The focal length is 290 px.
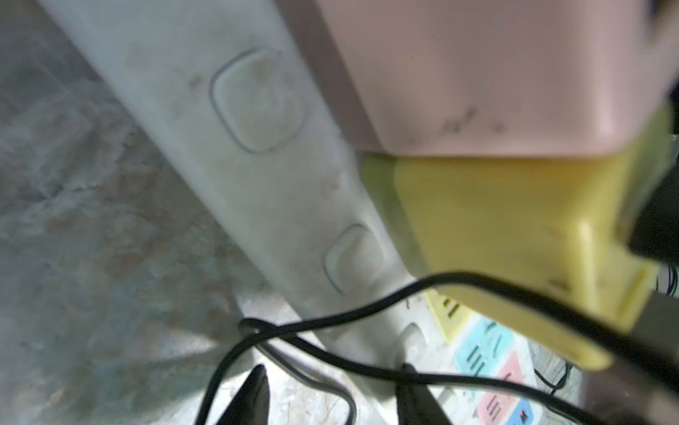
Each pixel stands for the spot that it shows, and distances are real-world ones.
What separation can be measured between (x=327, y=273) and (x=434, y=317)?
0.167 ft

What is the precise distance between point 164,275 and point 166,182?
0.079 ft

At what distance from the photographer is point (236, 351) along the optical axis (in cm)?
9.4

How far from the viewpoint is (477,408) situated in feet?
0.451

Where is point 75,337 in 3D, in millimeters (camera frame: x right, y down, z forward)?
(-65, 29, 70)

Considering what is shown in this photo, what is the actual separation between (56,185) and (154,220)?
20mm

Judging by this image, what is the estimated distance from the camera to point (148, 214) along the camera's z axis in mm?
73

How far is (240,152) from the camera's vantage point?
54 millimetres

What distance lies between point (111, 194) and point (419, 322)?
0.095 m

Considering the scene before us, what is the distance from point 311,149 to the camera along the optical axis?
61 millimetres

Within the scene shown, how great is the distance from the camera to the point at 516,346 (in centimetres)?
14.7

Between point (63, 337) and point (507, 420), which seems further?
point (507, 420)

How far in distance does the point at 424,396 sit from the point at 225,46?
0.089 m

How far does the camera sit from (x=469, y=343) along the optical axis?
0.121 meters

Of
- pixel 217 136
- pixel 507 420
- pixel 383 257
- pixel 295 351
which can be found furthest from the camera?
pixel 507 420

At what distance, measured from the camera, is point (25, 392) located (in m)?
0.067

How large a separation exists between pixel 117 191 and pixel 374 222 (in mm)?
63

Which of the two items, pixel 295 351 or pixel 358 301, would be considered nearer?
pixel 358 301

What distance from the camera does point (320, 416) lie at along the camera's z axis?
0.400ft

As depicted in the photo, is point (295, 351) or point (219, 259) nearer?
point (219, 259)

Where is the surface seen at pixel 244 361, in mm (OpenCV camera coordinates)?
(-32, 47, 98)

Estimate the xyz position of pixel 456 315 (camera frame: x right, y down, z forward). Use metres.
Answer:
(0.043, 0.036, 0.110)

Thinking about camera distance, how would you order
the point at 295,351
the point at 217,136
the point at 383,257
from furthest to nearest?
the point at 295,351
the point at 383,257
the point at 217,136
